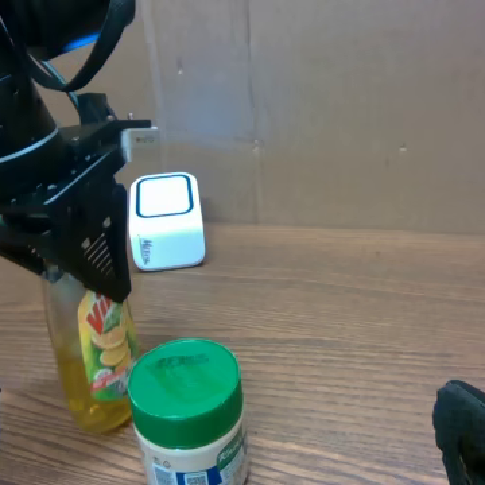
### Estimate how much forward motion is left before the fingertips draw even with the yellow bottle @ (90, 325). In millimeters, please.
165 millimeters.

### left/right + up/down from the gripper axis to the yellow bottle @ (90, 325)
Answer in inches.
Left: 3.5 inches, then down: 3.9 inches.

